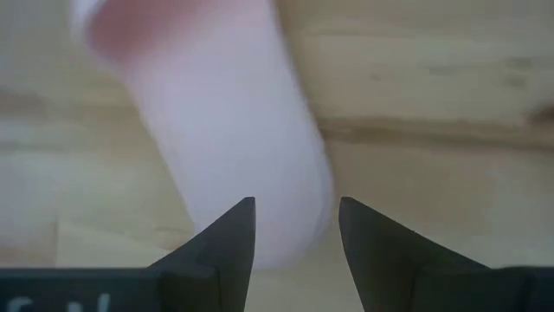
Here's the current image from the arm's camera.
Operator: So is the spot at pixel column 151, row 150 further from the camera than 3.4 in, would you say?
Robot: yes
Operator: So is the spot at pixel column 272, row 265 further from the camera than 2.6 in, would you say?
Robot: yes
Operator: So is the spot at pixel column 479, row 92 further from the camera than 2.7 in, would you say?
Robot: yes
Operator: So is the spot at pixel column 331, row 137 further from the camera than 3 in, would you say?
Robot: yes
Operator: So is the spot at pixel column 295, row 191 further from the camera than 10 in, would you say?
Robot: no
